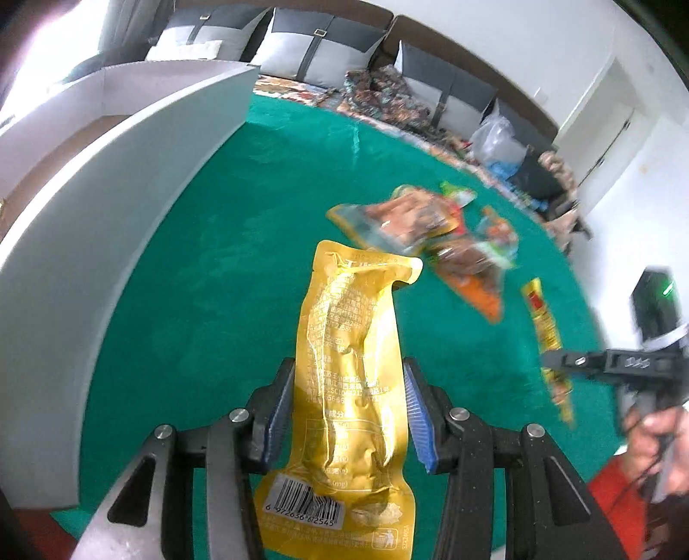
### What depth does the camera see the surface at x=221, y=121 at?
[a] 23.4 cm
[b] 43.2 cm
[a]

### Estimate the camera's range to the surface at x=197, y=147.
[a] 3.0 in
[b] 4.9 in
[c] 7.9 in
[c]

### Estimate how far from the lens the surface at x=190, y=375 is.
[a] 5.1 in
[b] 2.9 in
[a]

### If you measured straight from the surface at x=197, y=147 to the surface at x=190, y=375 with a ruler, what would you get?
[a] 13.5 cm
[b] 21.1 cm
[b]

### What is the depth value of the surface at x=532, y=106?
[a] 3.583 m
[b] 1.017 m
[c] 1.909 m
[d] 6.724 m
[b]

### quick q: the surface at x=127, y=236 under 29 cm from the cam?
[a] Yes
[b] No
[a]

